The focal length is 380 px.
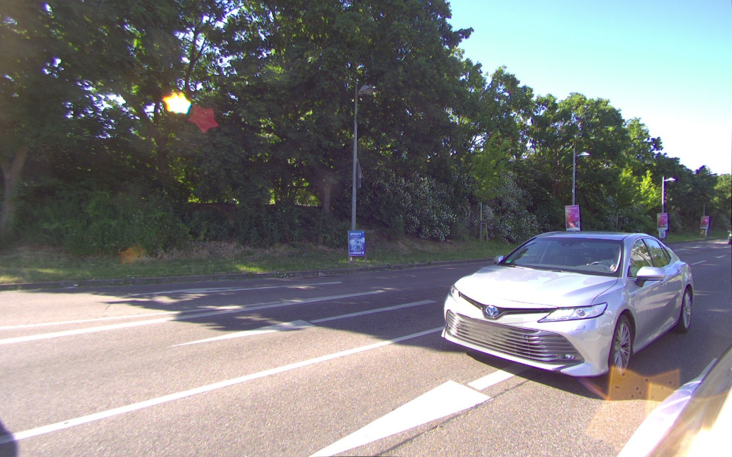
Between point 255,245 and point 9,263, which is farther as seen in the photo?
point 255,245

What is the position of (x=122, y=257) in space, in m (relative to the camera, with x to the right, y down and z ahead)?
(-7.36, 0.98, 11.67)

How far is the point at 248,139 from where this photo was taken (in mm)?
13235

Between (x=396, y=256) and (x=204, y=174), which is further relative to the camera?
(x=396, y=256)

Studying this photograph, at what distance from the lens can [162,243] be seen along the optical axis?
12.3 m

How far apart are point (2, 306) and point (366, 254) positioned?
11046 millimetres

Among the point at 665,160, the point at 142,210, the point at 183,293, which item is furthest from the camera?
the point at 665,160

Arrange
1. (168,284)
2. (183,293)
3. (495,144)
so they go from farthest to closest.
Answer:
1. (495,144)
2. (168,284)
3. (183,293)

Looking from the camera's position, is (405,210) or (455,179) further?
(455,179)

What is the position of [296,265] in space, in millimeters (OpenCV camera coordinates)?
(-2082, 1270, 12074)

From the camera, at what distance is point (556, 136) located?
28281mm

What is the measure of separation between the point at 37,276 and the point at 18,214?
12.3 ft

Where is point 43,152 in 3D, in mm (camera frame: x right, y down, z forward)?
(-11113, -2402, 13248)

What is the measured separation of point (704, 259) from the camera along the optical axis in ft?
57.0

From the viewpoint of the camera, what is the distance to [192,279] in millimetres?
10101

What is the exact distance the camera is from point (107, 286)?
9079 millimetres

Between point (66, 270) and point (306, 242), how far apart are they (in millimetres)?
7992

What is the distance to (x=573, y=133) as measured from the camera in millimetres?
32829

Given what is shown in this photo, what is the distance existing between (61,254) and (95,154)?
5.33m

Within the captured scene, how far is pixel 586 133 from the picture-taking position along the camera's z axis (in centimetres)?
2728

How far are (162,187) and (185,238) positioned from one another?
13.2ft

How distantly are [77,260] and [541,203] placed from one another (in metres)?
29.9

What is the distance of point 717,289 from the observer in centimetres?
913
